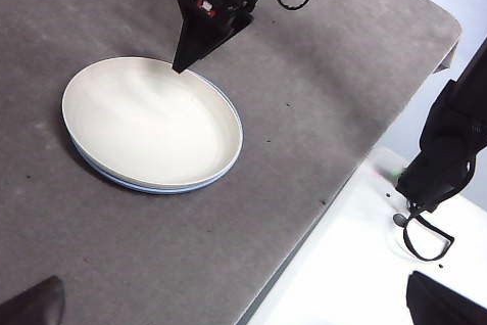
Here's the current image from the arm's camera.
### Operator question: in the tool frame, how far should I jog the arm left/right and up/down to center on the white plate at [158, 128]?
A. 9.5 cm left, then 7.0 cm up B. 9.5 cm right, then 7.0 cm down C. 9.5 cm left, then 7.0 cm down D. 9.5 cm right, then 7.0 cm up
C. 9.5 cm left, then 7.0 cm down

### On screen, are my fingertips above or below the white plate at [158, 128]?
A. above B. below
B. below

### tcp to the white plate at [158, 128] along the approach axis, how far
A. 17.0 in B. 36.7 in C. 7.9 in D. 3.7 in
A. 17.0 in

